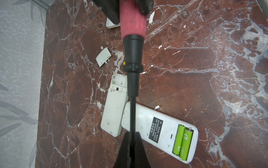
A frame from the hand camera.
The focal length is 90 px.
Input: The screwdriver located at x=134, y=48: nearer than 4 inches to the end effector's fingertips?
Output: yes
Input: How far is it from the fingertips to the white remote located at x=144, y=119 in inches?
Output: Measured at the fingertips, my distance to the white remote located at x=144, y=119 is 3.4 inches.
